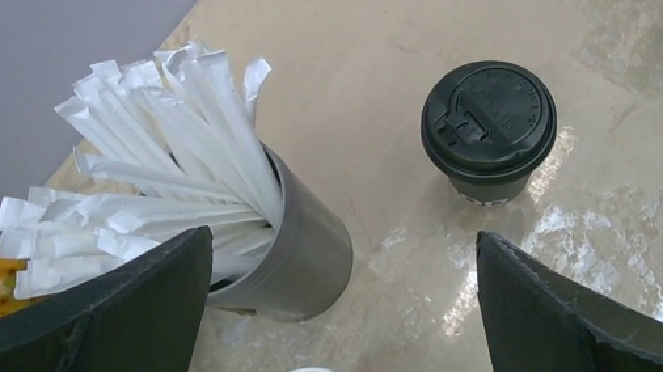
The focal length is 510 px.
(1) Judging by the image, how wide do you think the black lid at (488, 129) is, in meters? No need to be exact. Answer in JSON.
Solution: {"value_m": 0.09}
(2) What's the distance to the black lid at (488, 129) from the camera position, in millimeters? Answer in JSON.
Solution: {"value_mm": 334}
